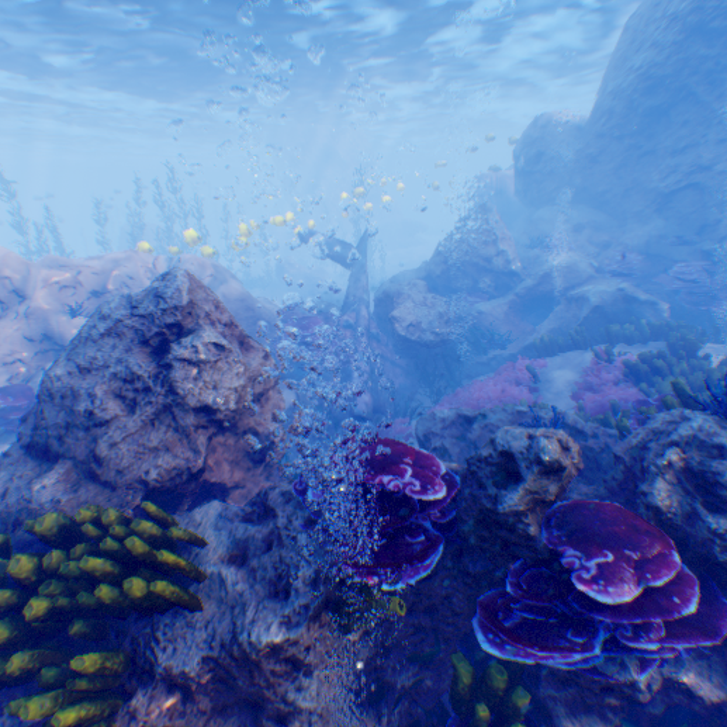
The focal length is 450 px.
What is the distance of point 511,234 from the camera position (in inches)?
818

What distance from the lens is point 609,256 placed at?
15489mm

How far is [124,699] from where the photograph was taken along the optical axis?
3.50 meters

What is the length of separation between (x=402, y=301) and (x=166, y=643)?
38.8 ft

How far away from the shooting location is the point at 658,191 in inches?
574

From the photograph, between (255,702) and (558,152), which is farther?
(558,152)

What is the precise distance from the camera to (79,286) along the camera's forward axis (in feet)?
37.9

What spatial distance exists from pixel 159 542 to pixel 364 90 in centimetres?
3332

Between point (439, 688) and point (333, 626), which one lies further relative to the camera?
point (439, 688)

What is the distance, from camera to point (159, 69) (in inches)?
913

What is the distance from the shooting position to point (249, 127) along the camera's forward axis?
42.1 meters

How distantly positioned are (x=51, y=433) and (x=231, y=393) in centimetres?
177

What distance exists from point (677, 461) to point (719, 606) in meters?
1.06

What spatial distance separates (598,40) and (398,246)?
2665 cm

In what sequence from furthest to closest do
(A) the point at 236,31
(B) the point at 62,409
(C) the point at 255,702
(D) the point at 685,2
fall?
1. (A) the point at 236,31
2. (D) the point at 685,2
3. (B) the point at 62,409
4. (C) the point at 255,702

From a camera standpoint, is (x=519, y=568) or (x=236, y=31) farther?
(x=236, y=31)

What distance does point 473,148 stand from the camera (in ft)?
80.8

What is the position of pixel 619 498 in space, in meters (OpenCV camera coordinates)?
(2.56, 1.33, 4.58)

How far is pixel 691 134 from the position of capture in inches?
533

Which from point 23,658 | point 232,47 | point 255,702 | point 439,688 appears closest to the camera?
point 23,658

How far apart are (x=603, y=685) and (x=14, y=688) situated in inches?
180

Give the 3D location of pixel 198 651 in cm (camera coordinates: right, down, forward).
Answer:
(-121, 210, 351)

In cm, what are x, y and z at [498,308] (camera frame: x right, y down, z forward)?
(459, -192, 1513)
